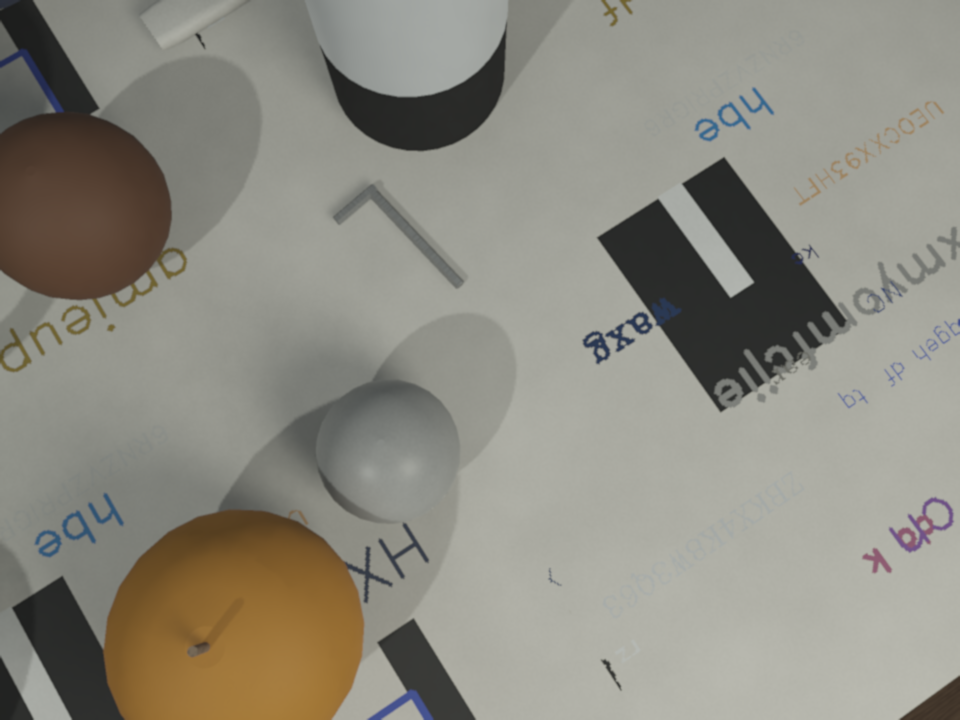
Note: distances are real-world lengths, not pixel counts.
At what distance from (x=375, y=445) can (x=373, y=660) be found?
0.07 metres

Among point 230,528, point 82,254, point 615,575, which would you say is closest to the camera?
point 230,528

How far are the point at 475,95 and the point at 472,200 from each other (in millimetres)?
36

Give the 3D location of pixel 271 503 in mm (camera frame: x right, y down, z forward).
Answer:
(-66, 45, 299)

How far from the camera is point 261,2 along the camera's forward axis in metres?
0.33

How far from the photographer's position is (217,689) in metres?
0.23

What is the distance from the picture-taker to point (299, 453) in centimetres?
30.2

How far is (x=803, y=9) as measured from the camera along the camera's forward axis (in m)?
0.33

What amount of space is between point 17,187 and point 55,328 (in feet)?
0.21

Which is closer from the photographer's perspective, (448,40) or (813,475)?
(448,40)

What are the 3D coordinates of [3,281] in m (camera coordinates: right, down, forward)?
(-0.158, -0.026, 0.314)

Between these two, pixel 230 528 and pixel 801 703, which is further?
pixel 801 703

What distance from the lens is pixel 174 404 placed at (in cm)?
30.5

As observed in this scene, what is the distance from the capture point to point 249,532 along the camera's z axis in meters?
0.25

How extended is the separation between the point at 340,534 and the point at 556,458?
72 mm

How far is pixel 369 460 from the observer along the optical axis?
259 mm

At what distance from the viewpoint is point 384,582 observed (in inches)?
11.58
